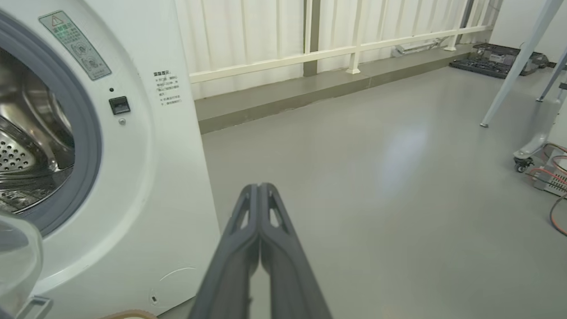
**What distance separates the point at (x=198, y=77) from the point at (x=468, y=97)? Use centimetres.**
144.7 cm

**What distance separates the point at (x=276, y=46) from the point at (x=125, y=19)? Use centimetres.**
120.3 cm

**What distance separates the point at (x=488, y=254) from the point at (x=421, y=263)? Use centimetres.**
17.7 cm

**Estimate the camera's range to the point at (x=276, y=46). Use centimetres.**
139.6 cm

